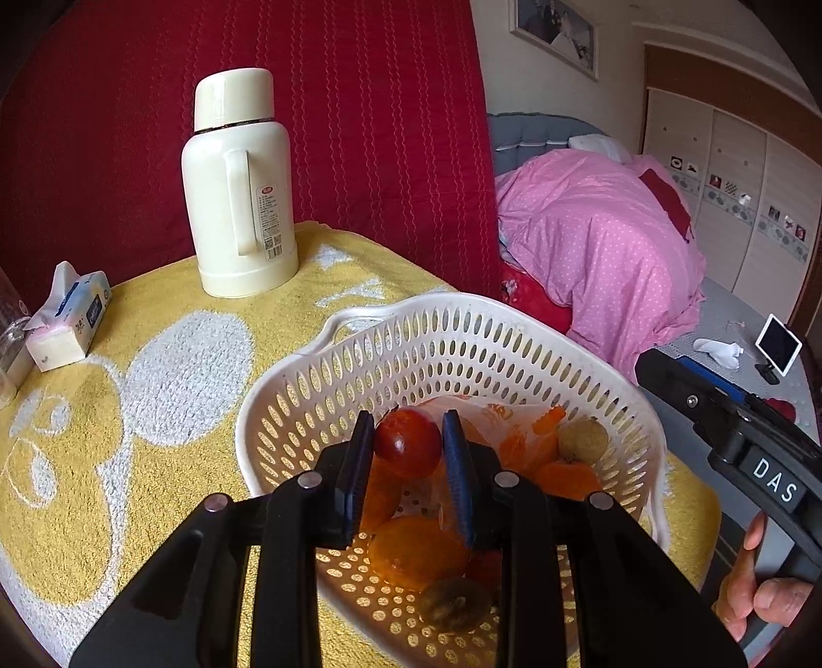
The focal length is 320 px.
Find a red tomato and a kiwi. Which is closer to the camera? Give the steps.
Red tomato: pixel (406, 439), depth ≈ 11.4 cm
Kiwi: pixel (583, 439), depth ≈ 13.7 cm
Depths: 11.4 < 13.7
Closer: red tomato
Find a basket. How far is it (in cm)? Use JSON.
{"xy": [426, 346], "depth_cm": 19.7}
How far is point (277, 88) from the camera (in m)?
0.590
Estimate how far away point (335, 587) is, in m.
0.068
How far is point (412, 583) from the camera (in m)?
0.100
